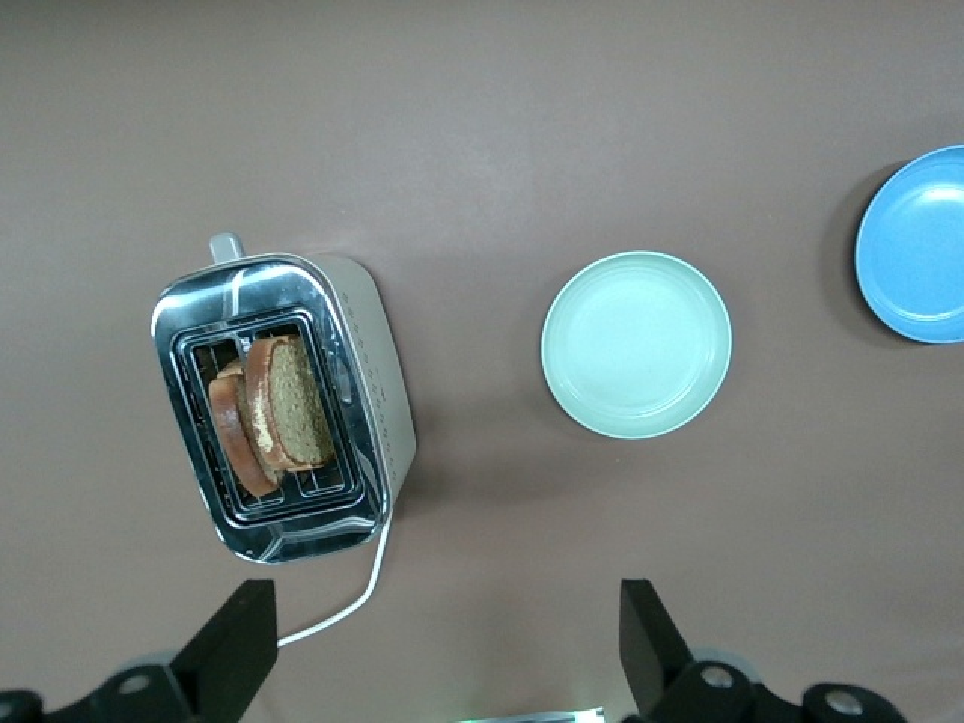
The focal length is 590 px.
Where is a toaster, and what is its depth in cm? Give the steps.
Location: (243, 300)
Edges: (247, 256), (335, 550)
Span in the image = √((335 − 247)² + (550 − 256)²) = 307 px
True span ≈ 24.6 cm
Depth = focal length × true span / span in the image = 590 × 24.6 / 307 = 47.3 cm
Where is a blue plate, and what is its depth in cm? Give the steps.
Location: (909, 252)
Edges: (909, 163), (909, 338)
Span in the image = 338 − 163 = 175 px
True span ≈ 17.7 cm
Depth = focal length × true span / span in the image = 590 × 17.7 / 175 = 59.7 cm
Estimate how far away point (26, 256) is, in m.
0.623
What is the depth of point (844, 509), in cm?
66.4
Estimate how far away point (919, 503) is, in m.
0.662
